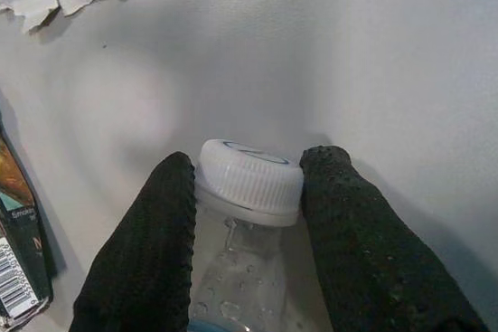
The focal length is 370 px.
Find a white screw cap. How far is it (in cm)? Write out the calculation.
Pixel: (261, 183)
Edges: (197, 167), (299, 200)
Size in the image = sqrt((299 - 197)^2 + (200 - 167)^2) = 107 px
True size: about 2.7 cm
Distance from the camera = focal length * true size / size in the image = 370 * 2.7 / 107 = 9.3 cm
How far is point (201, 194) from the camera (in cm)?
9.4
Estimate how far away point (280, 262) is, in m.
0.103
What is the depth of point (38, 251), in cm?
15.8
